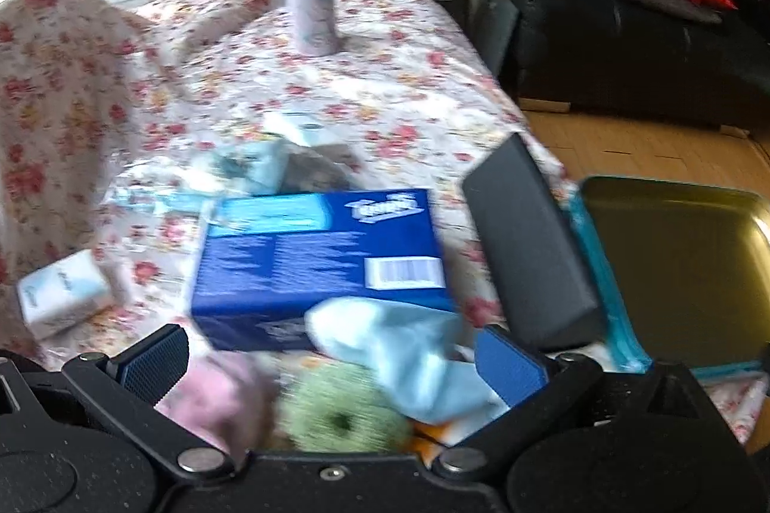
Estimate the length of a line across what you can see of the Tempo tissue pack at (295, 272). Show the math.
True span ≈ 14.4 cm
Opposite edges: (194, 279), (442, 263)
Apparent span = √((442 − 194)² + (279 − 263)²) = 249 px
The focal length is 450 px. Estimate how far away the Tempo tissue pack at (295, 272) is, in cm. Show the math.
Distance from the camera = focal length × true span / apparent span = 450 × 14.4 / 249 = 26.0 cm
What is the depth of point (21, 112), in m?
0.317
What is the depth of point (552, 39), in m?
0.884
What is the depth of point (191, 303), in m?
0.245
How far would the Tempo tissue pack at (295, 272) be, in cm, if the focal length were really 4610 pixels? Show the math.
Distance from the camera = focal length × true span / apparent span = 4610 × 14.4 / 249 = 266.6 cm
